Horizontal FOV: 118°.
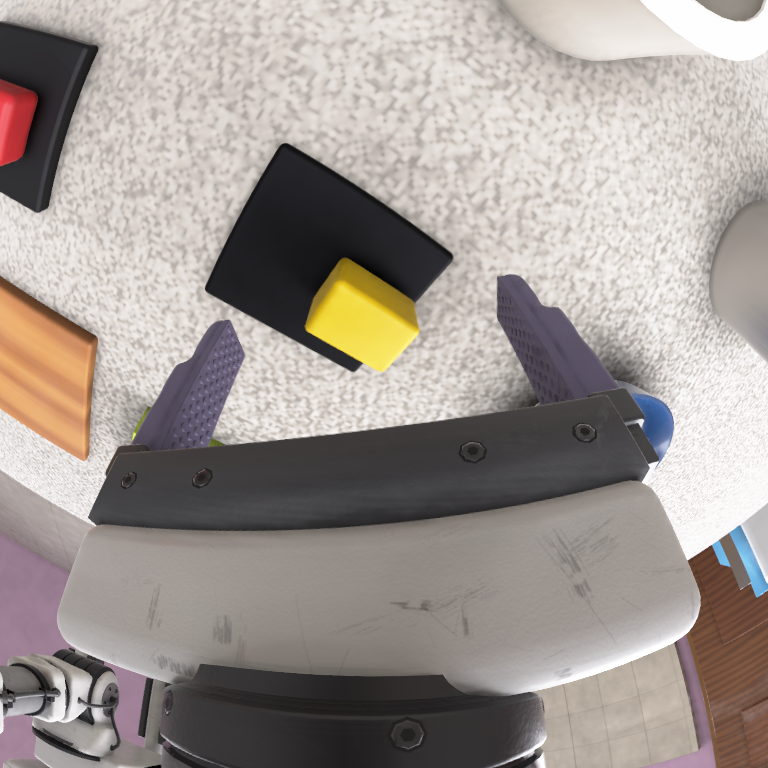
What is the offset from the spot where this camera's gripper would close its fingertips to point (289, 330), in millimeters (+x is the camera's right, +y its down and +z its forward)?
(-43, -1, 48)

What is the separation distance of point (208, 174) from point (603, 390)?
182mm

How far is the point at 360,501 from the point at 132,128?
0.197 metres

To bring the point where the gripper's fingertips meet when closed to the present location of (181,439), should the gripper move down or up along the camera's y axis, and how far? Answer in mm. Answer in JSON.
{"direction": "down", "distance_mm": 45}

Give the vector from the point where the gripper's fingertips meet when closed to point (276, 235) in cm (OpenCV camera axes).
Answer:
(-4.2, -4.3, 1.3)

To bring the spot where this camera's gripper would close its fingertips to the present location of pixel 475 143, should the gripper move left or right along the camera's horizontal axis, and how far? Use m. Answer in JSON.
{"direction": "right", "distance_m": 0.050}

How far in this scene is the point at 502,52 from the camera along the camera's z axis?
0.111 meters

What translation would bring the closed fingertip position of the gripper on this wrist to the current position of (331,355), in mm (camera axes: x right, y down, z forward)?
(-21, 12, 59)

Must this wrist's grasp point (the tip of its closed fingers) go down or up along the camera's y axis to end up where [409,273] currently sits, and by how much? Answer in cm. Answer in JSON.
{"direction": "up", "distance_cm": 2.7}

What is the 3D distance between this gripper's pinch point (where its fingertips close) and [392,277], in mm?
41

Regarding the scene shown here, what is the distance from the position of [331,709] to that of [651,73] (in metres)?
0.246

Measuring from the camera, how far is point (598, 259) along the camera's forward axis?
6.88 inches

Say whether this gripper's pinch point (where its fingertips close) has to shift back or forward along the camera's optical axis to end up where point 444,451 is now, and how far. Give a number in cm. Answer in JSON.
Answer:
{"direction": "back", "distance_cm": 8.8}

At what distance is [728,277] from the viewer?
0.156 m

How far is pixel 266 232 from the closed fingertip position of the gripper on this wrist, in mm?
66

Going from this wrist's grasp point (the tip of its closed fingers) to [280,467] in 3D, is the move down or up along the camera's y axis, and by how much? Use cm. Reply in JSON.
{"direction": "down", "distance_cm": 4.3}

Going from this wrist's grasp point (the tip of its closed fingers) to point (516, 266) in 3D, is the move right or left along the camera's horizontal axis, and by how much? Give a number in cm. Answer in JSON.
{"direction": "right", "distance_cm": 7.8}

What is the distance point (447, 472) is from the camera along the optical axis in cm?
5.8

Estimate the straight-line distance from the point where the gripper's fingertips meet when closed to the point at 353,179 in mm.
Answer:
65

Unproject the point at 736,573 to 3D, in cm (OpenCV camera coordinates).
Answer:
(153.1, 82.3, 94.6)
